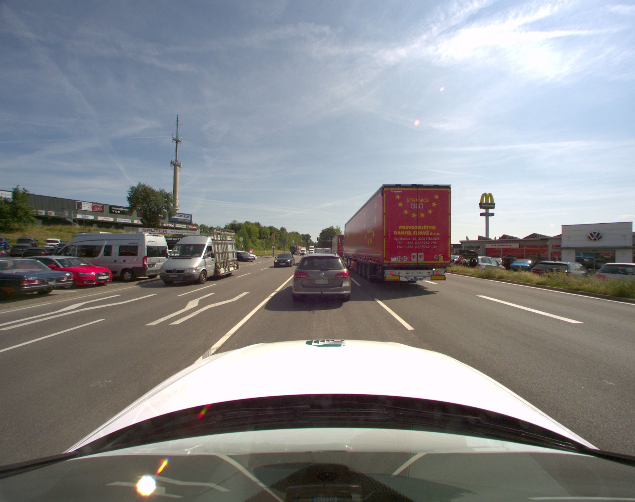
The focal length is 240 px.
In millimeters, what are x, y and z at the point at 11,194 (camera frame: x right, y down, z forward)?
(-66811, -11752, 51052)

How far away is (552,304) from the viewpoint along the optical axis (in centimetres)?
664

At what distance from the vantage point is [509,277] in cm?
1156

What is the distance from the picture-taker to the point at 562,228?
24485 mm

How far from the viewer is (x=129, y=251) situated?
48.9ft

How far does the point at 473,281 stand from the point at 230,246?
552 inches

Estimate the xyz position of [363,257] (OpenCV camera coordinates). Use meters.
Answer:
(2.27, 0.43, 12.85)

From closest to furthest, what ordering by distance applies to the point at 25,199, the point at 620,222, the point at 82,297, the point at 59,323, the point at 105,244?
the point at 59,323
the point at 82,297
the point at 105,244
the point at 620,222
the point at 25,199

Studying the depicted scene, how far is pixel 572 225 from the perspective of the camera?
24.1m

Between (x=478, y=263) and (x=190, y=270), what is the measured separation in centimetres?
1862

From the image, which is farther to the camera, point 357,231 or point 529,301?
point 357,231

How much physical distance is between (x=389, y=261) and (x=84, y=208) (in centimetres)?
8221

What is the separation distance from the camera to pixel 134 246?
12.9m

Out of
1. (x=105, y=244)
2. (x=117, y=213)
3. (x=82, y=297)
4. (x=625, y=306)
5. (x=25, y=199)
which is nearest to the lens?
(x=625, y=306)

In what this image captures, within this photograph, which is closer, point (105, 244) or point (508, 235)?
point (105, 244)

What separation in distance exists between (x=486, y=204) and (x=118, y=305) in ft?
183

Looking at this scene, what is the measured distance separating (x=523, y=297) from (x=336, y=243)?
26488mm

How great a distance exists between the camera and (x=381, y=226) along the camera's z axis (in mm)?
8998

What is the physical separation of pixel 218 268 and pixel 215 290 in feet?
14.0

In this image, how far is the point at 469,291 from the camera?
8.92m

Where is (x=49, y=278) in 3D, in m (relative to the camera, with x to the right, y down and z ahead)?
(-9.93, 1.05, 8.65)

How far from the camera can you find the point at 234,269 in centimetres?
1604

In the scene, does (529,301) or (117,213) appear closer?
(529,301)
